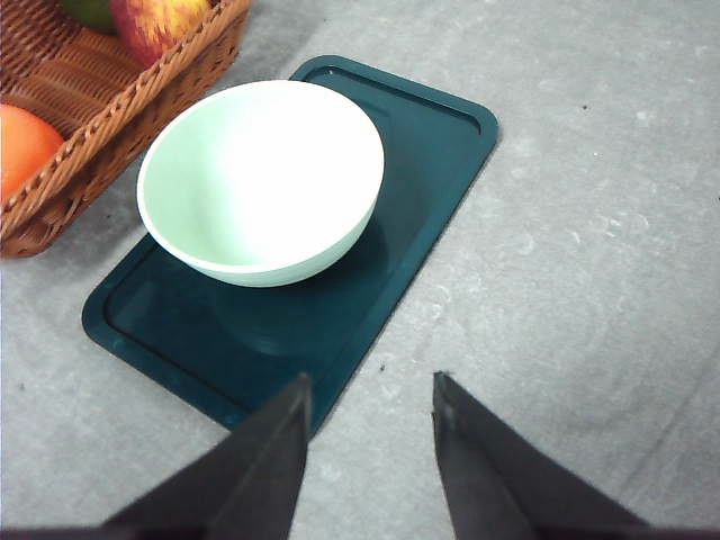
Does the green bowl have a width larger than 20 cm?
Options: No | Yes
No
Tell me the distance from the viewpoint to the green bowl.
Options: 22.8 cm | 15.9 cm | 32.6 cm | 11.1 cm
32.6 cm
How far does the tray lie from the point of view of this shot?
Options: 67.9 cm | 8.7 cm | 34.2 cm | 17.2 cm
34.2 cm
